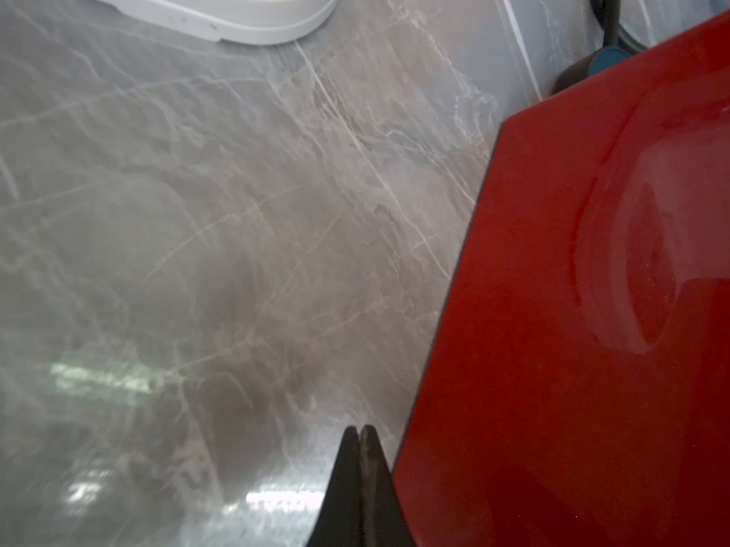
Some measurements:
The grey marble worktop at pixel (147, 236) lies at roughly 9.6 centimeters from the camera.
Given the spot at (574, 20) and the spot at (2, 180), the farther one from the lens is the spot at (574, 20).
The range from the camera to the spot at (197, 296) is 10.1 centimeters.
